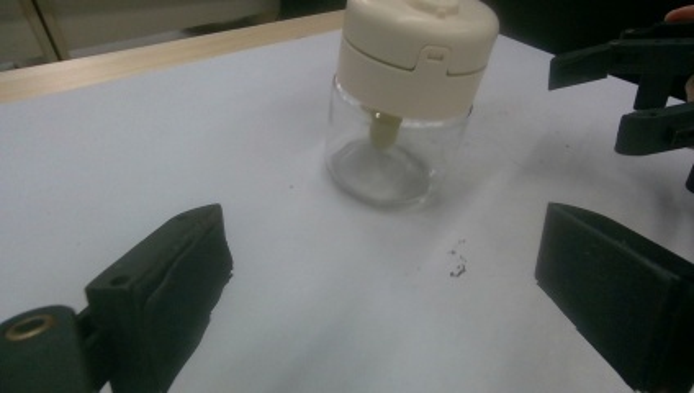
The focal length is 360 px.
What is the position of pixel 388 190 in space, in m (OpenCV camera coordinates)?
(0.027, -0.003, 0.219)

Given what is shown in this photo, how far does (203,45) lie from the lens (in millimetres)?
416

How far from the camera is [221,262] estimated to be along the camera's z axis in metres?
0.08

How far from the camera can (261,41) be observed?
0.44 m

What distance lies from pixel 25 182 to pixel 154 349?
0.696 feet

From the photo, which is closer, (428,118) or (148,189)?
(428,118)

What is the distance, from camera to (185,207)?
0.678ft

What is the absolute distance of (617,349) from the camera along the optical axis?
68 mm

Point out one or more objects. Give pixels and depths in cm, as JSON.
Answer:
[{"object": "jar", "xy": [410, 99], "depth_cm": 17.2}]

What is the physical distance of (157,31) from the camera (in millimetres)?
1348

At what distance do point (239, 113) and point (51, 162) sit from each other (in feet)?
0.41

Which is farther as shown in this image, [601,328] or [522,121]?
[522,121]

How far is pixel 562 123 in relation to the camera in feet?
1.15

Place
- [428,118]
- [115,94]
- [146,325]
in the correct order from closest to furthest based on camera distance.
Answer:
[146,325]
[428,118]
[115,94]

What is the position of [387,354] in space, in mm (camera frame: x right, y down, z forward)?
(19, 72, 161)

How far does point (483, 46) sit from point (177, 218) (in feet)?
0.51

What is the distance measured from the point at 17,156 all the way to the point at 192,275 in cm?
22.9

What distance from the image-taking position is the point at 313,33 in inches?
19.18
